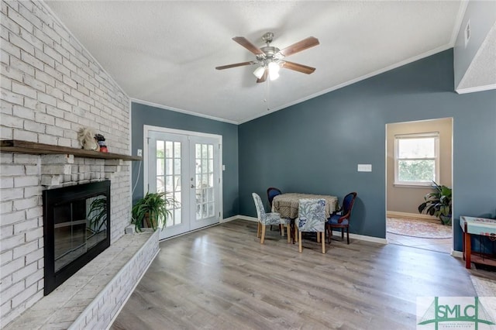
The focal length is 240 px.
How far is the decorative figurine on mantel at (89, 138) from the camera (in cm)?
235.0
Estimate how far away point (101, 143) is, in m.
2.600
